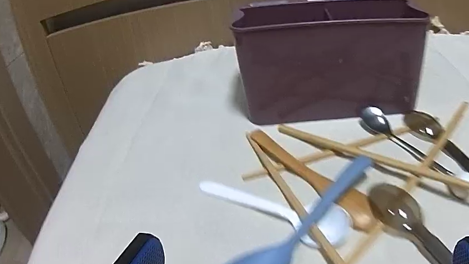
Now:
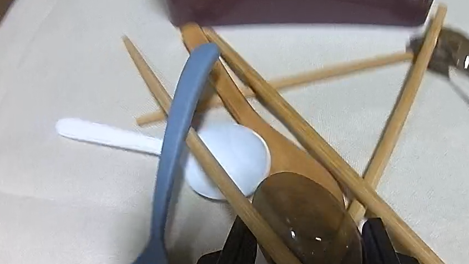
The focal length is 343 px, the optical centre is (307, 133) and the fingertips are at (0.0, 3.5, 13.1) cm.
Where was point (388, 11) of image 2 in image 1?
[390, 104]
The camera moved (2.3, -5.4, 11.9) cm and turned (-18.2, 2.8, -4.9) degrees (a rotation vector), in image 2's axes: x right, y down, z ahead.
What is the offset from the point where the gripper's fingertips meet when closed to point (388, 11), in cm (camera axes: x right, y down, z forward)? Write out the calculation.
In image 1: (390, 104)
Lens distortion: too large to triangulate
Depth by eye ≈ 20.5 cm
Right of the camera ≈ 5.2 cm
Down from the camera ≈ -7.8 cm
Offset = (right, down, depth) - fingertips = (5.2, -7.8, 20.5) - (0.0, 3.5, 13.1) = (5.2, -11.3, 7.4) cm
Between the fingers? no
